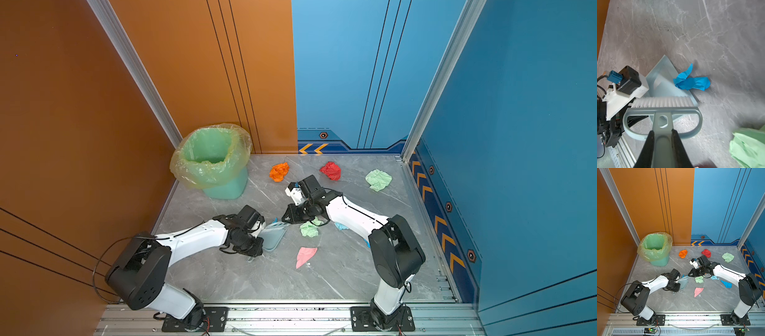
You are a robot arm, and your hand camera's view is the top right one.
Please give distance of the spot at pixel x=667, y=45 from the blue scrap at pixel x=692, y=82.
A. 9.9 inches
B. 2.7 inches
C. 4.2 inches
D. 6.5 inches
C. 4.2 inches
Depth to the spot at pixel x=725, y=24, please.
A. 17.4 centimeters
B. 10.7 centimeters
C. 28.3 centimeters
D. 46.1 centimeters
A. 17.4 centimeters
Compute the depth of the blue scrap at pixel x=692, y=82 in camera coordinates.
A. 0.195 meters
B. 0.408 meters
A. 0.195 meters
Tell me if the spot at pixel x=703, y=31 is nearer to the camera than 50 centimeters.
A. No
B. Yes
B. Yes
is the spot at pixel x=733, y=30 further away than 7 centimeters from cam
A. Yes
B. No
A. Yes
